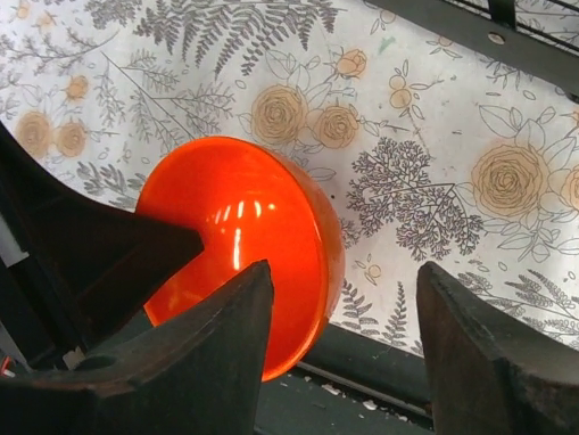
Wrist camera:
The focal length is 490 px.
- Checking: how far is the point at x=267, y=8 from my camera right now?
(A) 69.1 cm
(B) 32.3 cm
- (B) 32.3 cm
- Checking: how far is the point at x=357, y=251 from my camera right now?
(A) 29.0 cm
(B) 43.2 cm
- (A) 29.0 cm
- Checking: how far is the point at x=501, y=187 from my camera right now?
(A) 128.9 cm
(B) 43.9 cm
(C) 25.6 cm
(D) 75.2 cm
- (C) 25.6 cm
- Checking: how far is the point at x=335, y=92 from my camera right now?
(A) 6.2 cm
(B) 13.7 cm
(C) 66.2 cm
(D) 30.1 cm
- (D) 30.1 cm
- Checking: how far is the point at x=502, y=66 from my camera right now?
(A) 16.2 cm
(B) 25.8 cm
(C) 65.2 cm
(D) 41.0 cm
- (B) 25.8 cm
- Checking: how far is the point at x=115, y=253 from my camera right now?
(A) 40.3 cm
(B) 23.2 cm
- (B) 23.2 cm
